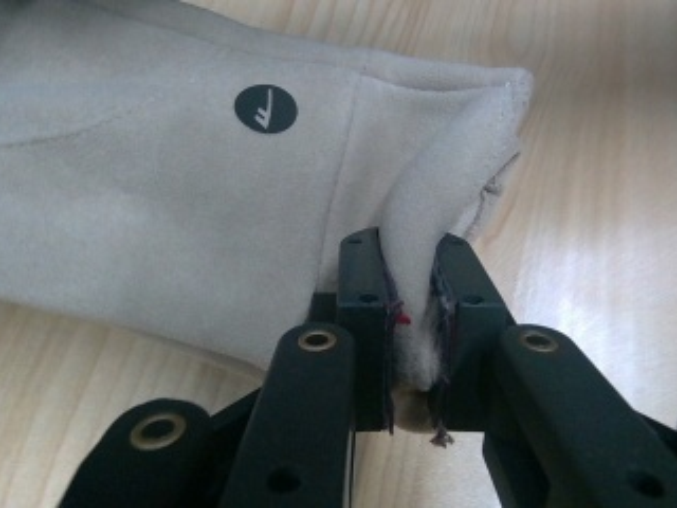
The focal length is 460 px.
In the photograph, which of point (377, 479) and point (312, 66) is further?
point (312, 66)

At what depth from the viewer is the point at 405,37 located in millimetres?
217

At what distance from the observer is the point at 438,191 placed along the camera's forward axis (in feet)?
0.38

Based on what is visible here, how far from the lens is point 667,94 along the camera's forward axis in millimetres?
188

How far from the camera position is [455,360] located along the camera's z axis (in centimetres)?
8.0

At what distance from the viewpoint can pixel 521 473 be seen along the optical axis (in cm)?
6.7

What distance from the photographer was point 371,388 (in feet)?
0.27

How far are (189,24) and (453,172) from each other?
13.2cm

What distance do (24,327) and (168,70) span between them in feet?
0.35

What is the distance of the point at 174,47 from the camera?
17.9 centimetres

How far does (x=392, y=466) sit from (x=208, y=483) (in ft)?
0.29

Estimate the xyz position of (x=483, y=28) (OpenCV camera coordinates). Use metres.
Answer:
(0.069, -0.107, 0.215)

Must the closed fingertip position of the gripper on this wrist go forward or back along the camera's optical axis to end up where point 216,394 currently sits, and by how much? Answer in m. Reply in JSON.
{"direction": "forward", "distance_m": 0.027}

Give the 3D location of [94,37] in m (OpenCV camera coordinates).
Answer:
(-0.098, -0.087, 0.187)

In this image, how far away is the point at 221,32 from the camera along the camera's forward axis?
0.592 feet

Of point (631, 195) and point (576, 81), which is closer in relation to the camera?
point (631, 195)

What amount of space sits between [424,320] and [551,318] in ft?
0.26

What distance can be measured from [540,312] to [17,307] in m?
0.18

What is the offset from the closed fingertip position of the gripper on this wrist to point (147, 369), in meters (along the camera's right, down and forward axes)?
(-0.078, 0.031, 0.041)

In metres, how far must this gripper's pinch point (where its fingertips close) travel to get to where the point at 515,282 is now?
0.06

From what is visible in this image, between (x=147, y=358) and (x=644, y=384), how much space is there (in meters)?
0.16

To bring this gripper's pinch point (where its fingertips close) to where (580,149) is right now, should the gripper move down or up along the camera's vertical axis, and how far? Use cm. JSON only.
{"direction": "up", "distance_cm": 4.9}

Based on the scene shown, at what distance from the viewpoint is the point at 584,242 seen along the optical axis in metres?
0.16

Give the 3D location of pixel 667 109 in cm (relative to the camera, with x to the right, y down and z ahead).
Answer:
(13.7, -6.0, 18.4)

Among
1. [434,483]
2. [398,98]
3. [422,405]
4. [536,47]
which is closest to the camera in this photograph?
[422,405]

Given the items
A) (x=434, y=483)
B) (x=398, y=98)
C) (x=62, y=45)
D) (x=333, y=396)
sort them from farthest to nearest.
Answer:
(x=62, y=45), (x=398, y=98), (x=434, y=483), (x=333, y=396)

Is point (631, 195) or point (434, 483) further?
point (631, 195)
